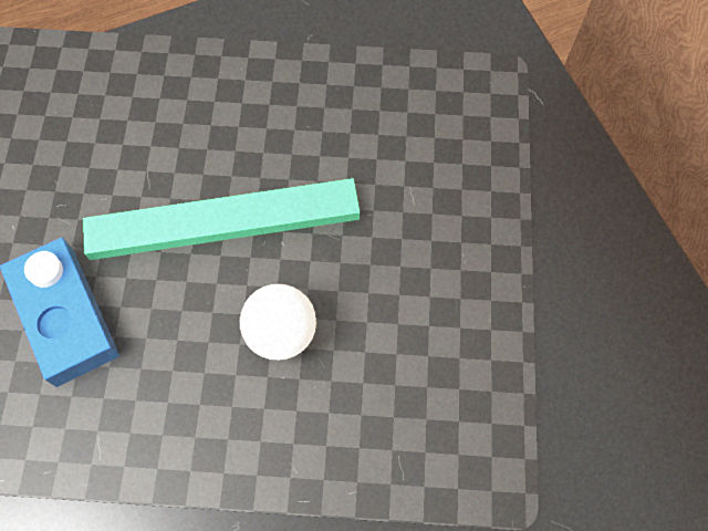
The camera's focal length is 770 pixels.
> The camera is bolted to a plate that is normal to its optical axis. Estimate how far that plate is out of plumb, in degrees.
About 68 degrees.
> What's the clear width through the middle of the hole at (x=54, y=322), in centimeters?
About 1.8 centimetres.
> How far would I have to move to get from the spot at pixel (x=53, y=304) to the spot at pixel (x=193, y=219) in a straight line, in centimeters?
About 8.8 centimetres.
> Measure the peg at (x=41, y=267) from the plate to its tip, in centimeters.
About 0.6 centimetres.
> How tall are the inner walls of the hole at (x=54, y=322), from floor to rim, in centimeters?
About 0.4 centimetres.
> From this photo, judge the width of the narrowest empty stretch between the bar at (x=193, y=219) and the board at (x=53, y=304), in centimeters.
About 0.6 centimetres.
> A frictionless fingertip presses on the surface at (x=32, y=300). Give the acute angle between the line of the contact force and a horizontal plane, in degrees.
About 90 degrees.
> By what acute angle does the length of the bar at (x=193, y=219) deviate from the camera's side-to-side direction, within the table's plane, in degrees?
About 9 degrees.
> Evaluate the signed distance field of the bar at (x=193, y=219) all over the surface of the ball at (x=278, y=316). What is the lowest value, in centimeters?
About 4.2 centimetres.
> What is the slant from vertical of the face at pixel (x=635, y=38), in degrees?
About 0 degrees.
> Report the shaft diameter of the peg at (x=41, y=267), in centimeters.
About 1.8 centimetres.
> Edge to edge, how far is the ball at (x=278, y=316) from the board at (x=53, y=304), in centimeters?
About 6.9 centimetres.
